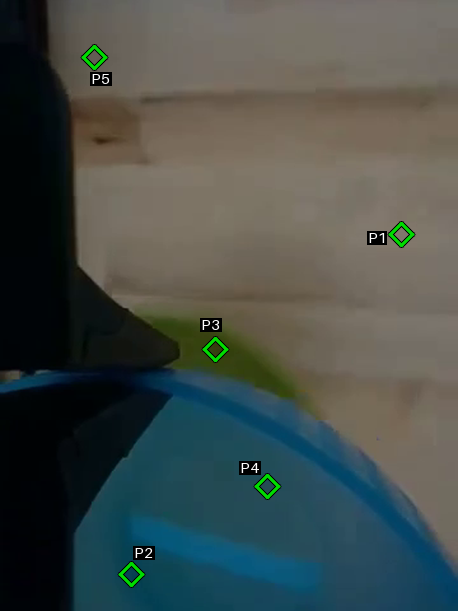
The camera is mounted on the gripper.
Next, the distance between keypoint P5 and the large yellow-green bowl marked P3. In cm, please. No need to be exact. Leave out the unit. 22
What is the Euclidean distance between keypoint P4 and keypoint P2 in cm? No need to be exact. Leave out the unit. 7
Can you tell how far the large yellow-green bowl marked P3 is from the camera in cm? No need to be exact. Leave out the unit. 30
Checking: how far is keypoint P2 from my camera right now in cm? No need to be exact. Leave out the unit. 14
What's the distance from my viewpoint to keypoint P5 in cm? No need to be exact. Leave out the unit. 30
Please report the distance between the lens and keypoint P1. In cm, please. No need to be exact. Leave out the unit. 27
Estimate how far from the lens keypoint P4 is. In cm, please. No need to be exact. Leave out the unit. 13
